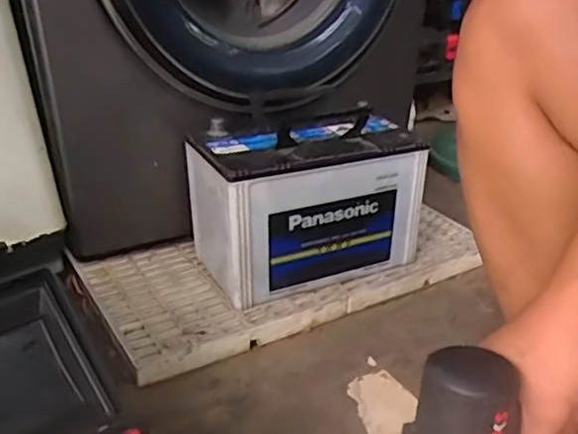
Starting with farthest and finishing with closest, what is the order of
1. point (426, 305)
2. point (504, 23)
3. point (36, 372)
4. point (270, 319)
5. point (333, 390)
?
point (426, 305) → point (270, 319) → point (333, 390) → point (36, 372) → point (504, 23)

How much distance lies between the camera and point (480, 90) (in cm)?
47.3

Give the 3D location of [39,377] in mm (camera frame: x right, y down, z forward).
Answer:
(-247, 160, 621)

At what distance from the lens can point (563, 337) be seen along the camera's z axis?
35.6 centimetres

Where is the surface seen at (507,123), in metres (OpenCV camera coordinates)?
(0.170, -0.073, 0.466)

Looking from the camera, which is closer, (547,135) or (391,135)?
(547,135)

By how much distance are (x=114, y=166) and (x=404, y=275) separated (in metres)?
0.491

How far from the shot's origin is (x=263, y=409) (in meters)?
0.702

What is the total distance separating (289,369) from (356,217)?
0.747ft

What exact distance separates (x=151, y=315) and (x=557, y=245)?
1.787ft

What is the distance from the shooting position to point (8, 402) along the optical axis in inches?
23.28

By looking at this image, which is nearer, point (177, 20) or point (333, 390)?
point (333, 390)

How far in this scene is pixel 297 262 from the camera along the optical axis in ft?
2.731

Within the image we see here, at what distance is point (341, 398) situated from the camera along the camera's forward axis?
28.06 inches

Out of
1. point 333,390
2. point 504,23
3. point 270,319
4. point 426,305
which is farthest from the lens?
point 426,305

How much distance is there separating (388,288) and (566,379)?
54.5cm

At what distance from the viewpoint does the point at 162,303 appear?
0.856 metres

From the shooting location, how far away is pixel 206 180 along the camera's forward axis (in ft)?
2.604

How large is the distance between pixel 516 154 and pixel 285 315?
0.431 metres

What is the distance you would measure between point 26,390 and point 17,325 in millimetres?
68

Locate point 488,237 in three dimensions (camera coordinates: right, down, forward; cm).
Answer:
(17.3, 1.8, 51.4)

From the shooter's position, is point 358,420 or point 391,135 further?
point 391,135

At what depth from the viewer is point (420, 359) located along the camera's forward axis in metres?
0.787
